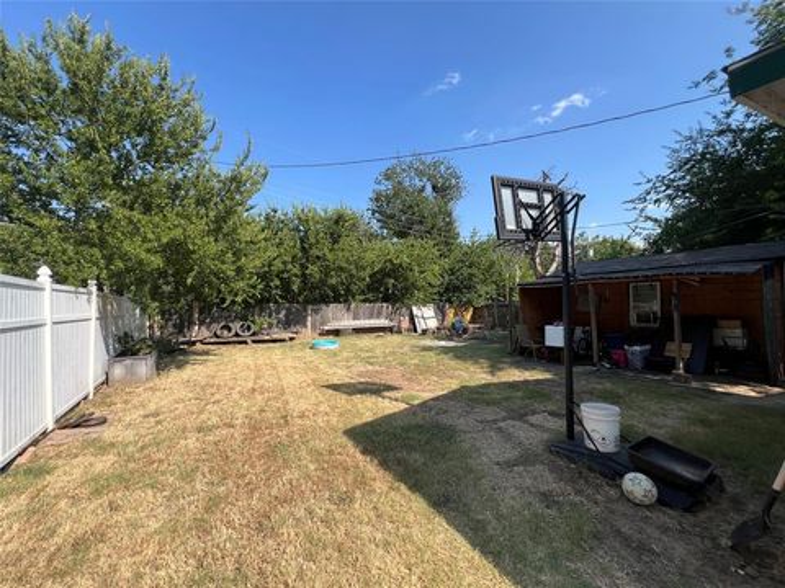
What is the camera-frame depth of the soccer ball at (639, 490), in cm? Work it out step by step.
Opposite edges: (621, 489), (657, 489)
Real size across the line of sight ~ 28.0 cm
Size in pixels = 657 - 621 = 36 px
Focal length ~ 430 px
Distance from the camera = focal length * real size / size in pixels = 430 * 28.0 / 36 = 334.4 cm
